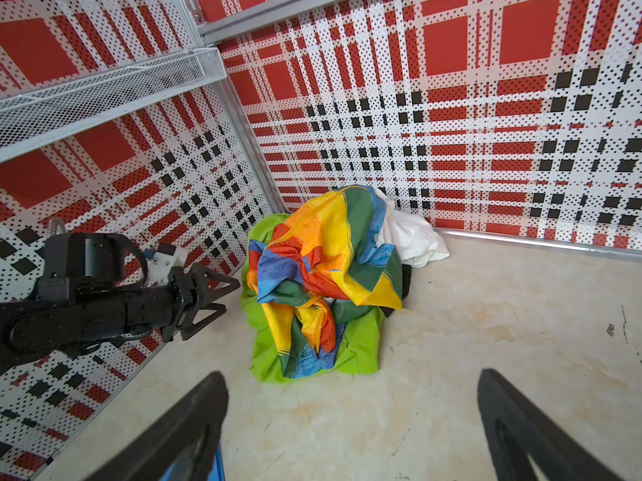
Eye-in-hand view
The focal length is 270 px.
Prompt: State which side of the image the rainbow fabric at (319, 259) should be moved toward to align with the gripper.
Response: right

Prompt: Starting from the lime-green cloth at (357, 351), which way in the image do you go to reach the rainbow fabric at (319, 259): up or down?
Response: up

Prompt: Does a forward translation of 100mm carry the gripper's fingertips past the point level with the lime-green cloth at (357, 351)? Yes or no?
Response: no

